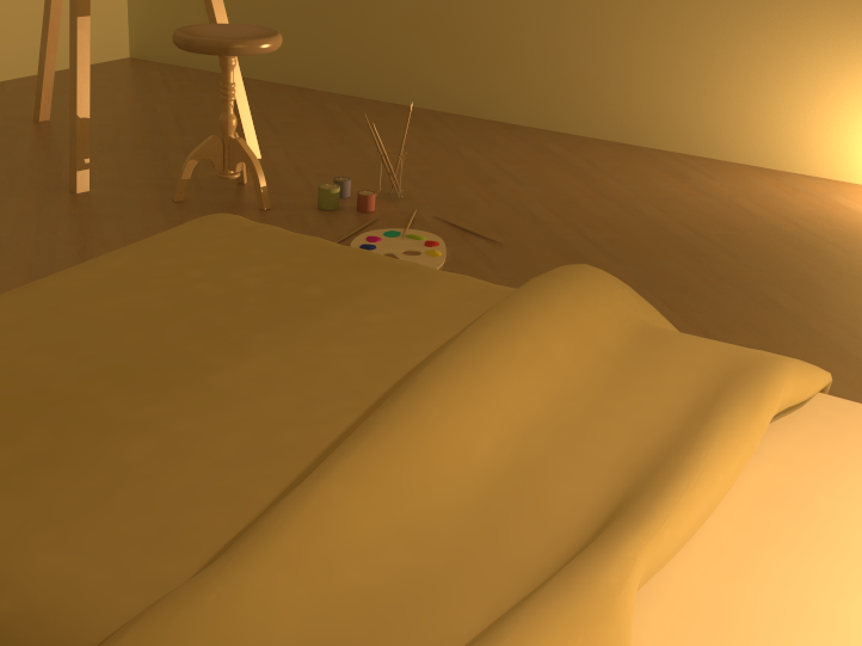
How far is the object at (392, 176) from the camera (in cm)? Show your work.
Opposite edges: (400, 152), (396, 198)
Physical size ≈ 15.7 cm
Apparent size = sqrt((400 - 396)^2 + (198 - 152)^2) = 46 px
Focal length ≈ 1060 px
Distance from the camera = focal length * physical size / apparent size = 1060 * 15.7 / 46 = 361.8 cm
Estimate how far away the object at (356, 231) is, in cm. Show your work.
Opposite edges: (338, 243), (378, 218)
Physical size ≈ 15.1 cm
Apparent size = sqrt((378 - 338)^2 + (243 - 218)^2) = 47 px
Distance from the camera = focal length * physical size / apparent size = 1060 * 15.1 / 47 = 340.6 cm
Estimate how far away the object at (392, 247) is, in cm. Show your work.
Opposite edges: (357, 235), (445, 258)
Physical size ≈ 27.6 cm
Apparent size = sqrt((445 - 357)^2 + (258 - 235)^2) = 91 px
Distance from the camera = focal length * physical size / apparent size = 1060 * 27.6 / 91 = 321.5 cm
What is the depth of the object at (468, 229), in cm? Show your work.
Opposite edges: (435, 217), (502, 244)
Physical size ≈ 23.3 cm
Apparent size = sqrt((502 - 435)^2 + (244 - 217)^2) = 72 px
Distance from the camera = focal length * physical size / apparent size = 1060 * 23.3 / 72 = 343.0 cm
